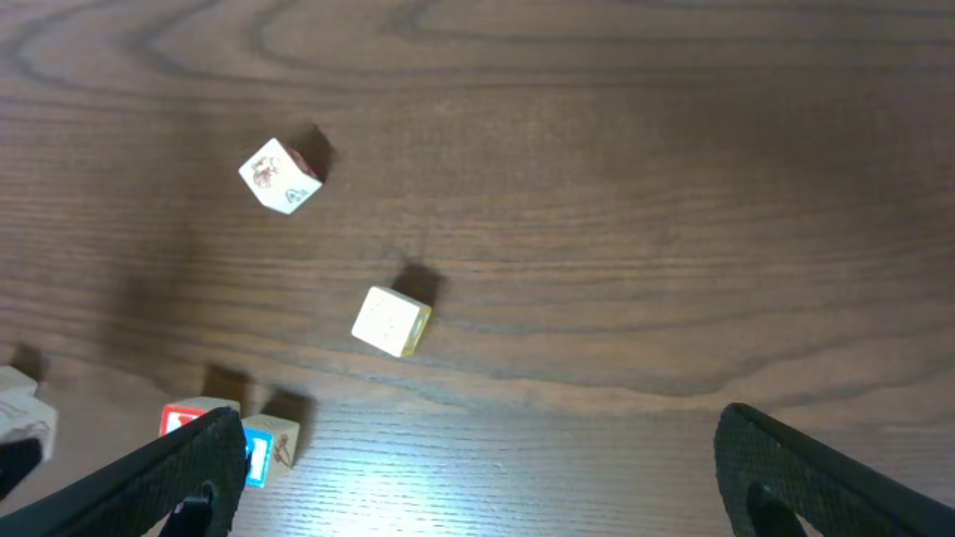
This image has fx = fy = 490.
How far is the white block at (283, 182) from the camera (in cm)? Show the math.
Physical span: about 3.8 cm
Opposite edges: (257, 153), (301, 203)
Span in pixels = sqrt((301 - 257)^2 + (203 - 153)^2) = 67 px
Distance = focal length * physical span / span in pixels = 490 * 3.8 / 67 = 27.8 cm
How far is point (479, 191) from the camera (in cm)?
29.3
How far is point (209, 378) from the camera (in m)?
0.310
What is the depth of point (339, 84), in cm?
31.6
